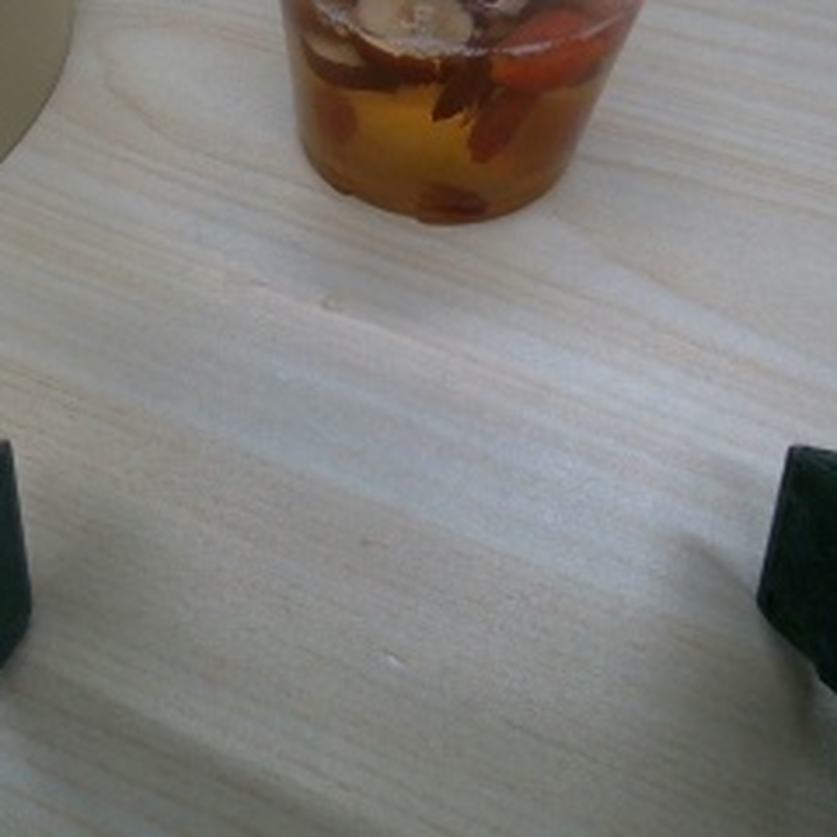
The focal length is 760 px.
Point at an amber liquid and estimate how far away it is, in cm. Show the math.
Pixel: (451, 162)
Opposite edges: (296, 110), (586, 113)
Size in pixels = √((586 − 296)² + (113 − 110)²) = 290 px
Actual size ≈ 4.4 cm
Distance = focal length × actual size ÷ size in pixels = 760 × 4.4 ÷ 290 = 11.5 cm
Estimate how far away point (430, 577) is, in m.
0.098
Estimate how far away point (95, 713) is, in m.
0.091
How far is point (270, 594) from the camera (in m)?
0.098
